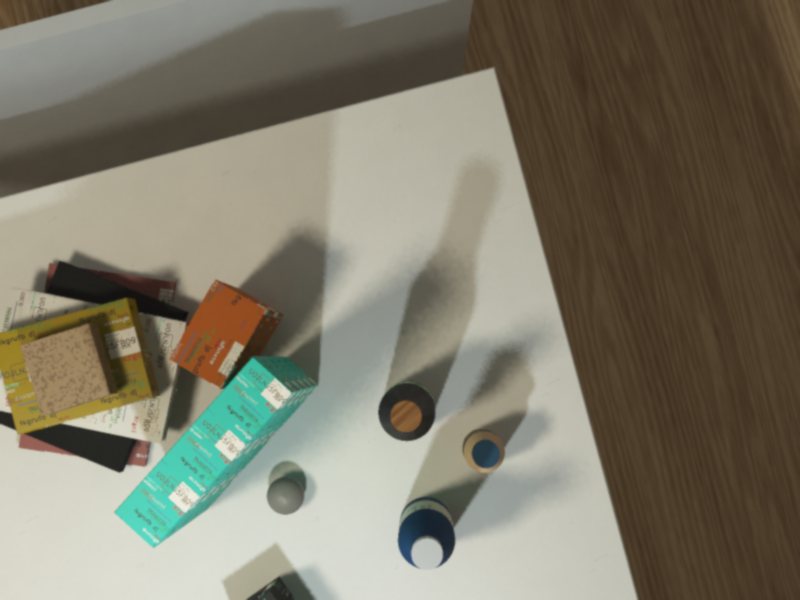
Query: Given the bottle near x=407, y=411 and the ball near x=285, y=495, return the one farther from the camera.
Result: The ball.
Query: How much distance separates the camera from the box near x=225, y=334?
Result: 129 centimetres.
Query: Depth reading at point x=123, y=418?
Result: 140 centimetres.
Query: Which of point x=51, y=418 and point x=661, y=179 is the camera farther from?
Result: Point x=661, y=179.
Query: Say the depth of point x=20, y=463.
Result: 146 centimetres.
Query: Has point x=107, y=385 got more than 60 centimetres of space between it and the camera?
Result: Yes.
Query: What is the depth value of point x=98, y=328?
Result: 136 centimetres.
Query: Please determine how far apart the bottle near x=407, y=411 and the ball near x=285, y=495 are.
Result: 25 centimetres.
